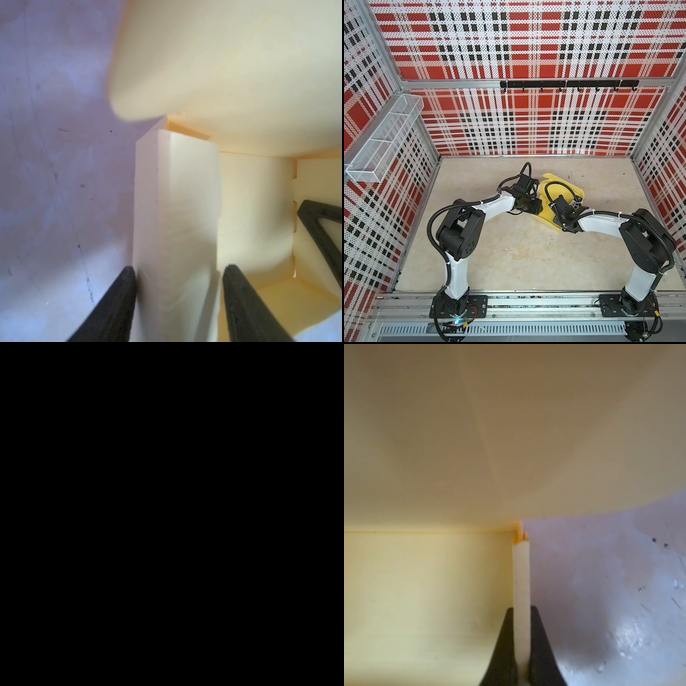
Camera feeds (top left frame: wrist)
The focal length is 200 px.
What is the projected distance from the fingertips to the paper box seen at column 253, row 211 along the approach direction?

56 mm

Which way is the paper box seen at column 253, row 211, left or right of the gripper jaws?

right

